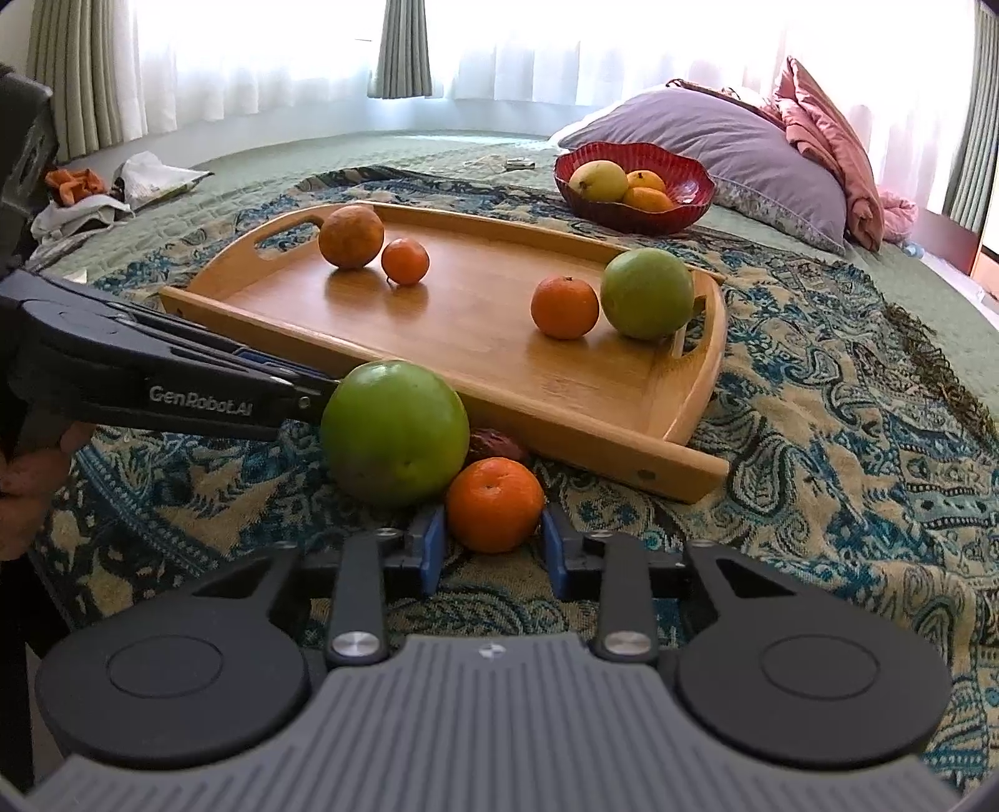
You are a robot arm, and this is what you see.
Going from the top of the image toward the bottom, which do you get to later: the small bright orange at x=494, y=503 or the large brownish orange at x=351, y=235? Return JSON.
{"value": "the small bright orange"}
If the photo is revealed on screen with an upward wipe, which of the large brownish orange at x=351, y=235 or the small bright orange at x=494, y=503 shows up first? Return JSON.
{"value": "the small bright orange"}
